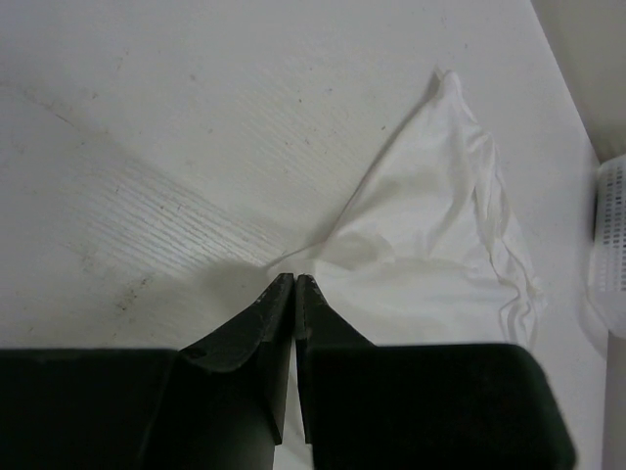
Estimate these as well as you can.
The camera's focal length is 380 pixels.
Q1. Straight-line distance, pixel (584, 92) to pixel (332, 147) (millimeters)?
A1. about 617 mm

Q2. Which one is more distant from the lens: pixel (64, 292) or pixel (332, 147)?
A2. pixel (332, 147)

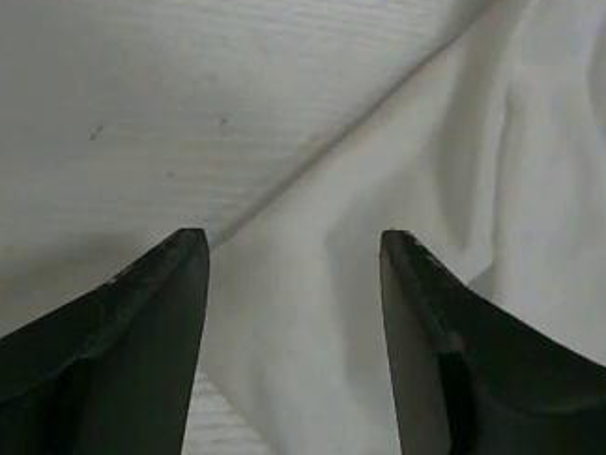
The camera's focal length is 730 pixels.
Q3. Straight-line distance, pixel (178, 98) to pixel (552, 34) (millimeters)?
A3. about 111 mm

